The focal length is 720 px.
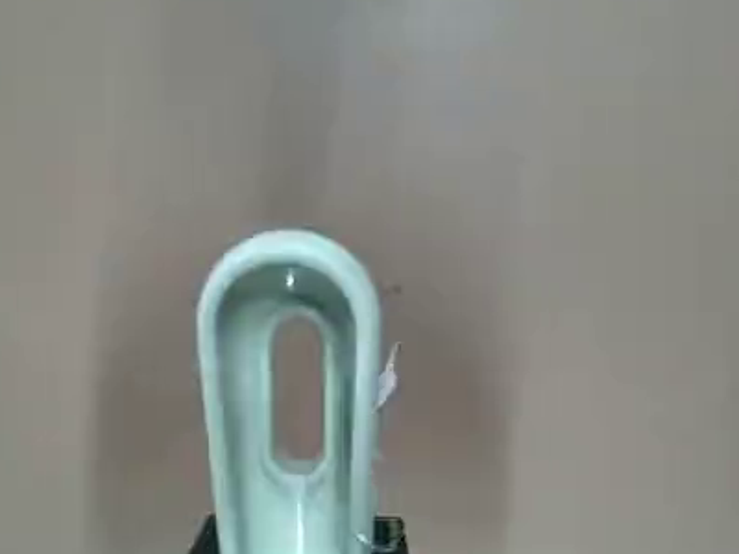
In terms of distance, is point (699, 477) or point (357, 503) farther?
point (699, 477)

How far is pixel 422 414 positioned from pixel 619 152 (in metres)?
0.193

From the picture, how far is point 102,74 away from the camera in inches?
16.26

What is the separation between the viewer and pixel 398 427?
0.430 metres

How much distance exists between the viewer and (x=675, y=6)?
1.400 ft

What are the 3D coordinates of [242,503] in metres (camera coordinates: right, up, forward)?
(-0.025, -0.045, 0.139)

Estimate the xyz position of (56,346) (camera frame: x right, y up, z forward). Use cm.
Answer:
(-18.6, -4.1, 41.7)

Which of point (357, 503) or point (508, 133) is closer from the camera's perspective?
point (357, 503)

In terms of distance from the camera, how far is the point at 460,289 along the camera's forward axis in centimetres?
42.7

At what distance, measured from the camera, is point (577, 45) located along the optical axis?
42.5cm

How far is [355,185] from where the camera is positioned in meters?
0.422

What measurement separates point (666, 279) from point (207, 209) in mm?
274

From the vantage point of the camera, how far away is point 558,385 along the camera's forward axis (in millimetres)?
432

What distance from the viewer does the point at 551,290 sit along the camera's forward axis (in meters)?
0.430

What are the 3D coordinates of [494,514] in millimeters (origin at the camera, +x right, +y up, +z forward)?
(76, -146, 433)

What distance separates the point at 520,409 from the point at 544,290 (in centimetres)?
7.2

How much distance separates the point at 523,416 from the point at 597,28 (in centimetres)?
23.0

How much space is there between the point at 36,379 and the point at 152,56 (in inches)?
7.94

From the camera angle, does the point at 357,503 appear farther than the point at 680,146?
No

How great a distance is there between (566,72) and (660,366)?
0.601 feet

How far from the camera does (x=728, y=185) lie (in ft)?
1.420
